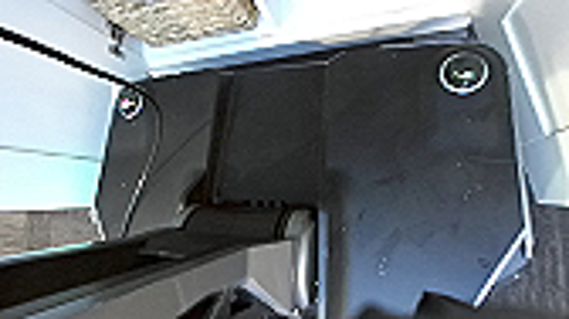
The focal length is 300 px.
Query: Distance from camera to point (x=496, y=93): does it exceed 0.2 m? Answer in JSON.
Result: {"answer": true}
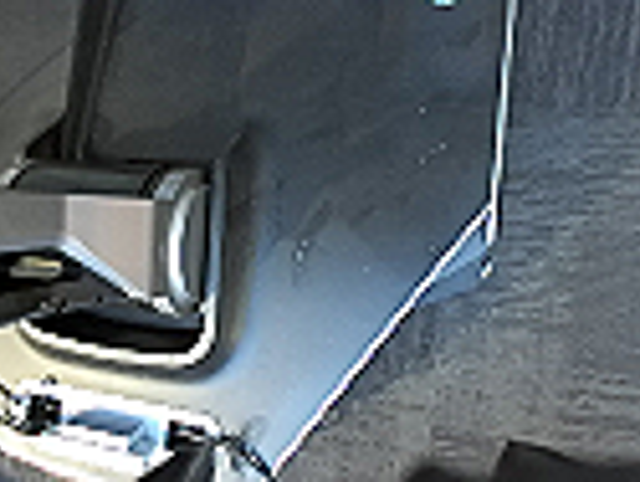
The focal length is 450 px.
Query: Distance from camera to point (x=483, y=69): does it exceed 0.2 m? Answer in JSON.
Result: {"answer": true}
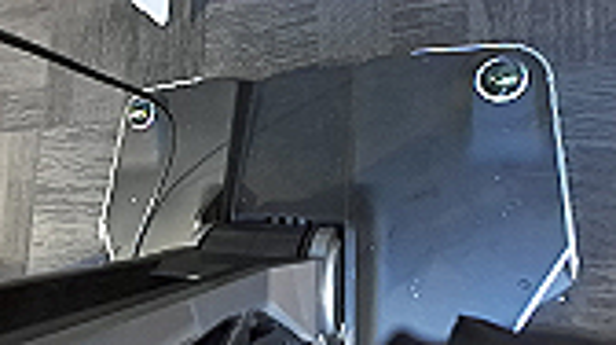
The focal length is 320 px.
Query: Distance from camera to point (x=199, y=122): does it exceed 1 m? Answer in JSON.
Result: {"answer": false}
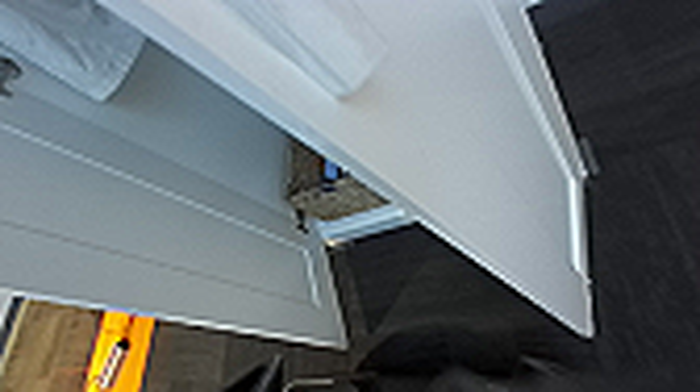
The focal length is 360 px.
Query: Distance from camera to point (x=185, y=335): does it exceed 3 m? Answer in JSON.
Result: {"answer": false}
